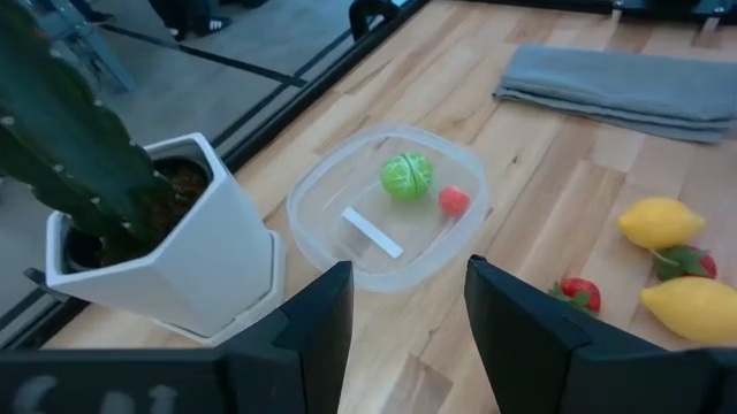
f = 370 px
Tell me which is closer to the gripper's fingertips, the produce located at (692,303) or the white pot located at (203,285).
the white pot

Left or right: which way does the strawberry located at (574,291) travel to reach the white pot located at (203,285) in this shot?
left

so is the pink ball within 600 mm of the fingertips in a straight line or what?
yep

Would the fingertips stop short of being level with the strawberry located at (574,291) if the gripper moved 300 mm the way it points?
nope

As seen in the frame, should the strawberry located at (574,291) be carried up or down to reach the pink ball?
up

